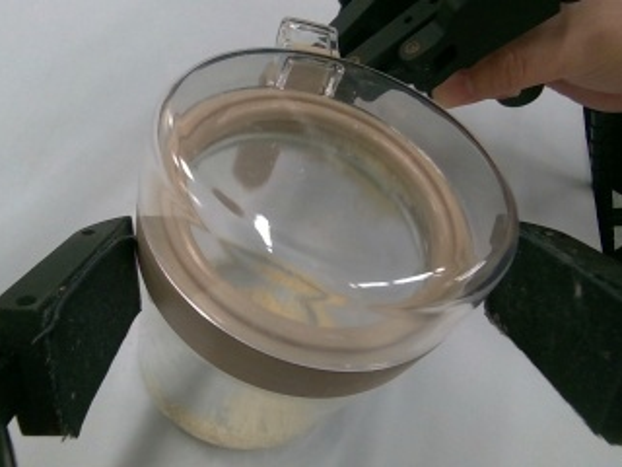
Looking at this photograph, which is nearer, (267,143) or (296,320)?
(296,320)

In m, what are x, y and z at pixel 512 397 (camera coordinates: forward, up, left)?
(0.203, -0.076, -0.092)

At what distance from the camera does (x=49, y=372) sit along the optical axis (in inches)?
2.42

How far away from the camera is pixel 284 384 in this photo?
77 millimetres

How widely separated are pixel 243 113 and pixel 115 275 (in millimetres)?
45

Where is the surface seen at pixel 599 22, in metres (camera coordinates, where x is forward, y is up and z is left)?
(0.159, 0.075, -0.102)

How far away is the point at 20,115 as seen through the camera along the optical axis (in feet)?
0.621

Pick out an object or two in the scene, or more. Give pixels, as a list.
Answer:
- clear lid [325, 205]

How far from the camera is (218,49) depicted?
265 mm

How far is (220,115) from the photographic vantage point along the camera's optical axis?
0.092 metres

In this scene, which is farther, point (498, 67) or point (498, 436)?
point (498, 436)

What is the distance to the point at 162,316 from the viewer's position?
8.2 cm

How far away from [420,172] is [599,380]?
51mm

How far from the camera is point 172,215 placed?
7.8 centimetres

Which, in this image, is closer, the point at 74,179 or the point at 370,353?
the point at 370,353

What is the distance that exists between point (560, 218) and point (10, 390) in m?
0.308

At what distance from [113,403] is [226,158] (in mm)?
103

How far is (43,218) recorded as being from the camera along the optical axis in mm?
167
